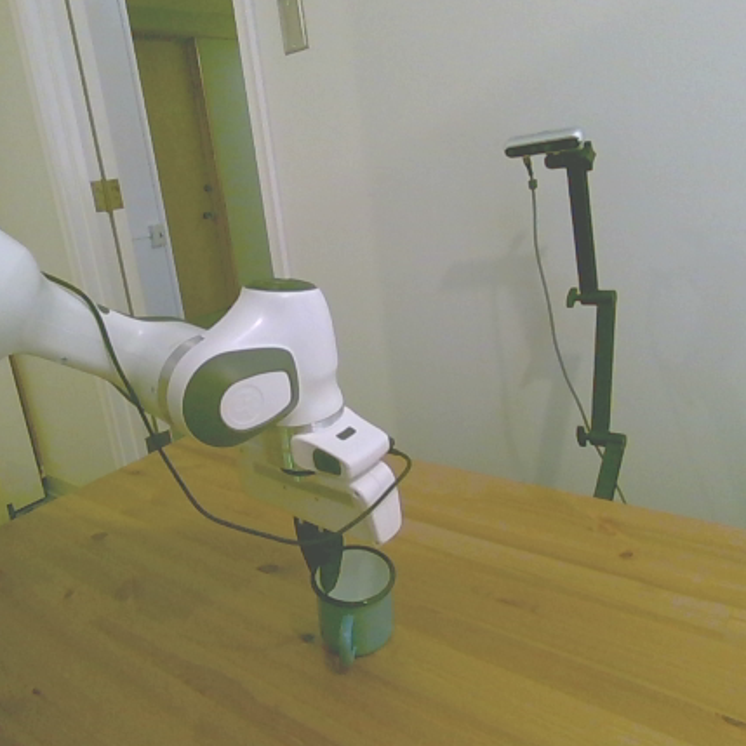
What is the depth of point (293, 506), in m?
0.717
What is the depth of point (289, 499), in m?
0.717
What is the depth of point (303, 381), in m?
0.626
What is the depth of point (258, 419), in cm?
58.5
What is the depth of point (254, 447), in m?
0.726
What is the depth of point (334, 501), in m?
0.669
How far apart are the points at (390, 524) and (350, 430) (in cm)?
9.6
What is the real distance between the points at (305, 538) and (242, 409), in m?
0.226
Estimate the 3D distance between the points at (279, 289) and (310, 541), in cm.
28.7
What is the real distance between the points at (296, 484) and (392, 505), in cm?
10.6
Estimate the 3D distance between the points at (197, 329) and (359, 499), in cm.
21.8
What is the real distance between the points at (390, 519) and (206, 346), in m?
0.240
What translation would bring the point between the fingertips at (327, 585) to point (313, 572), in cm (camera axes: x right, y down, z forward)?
-1.5, -1.7, -1.0
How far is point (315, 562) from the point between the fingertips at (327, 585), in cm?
3.8
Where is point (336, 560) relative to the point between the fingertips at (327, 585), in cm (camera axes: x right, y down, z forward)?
0.9, -3.3, -1.9
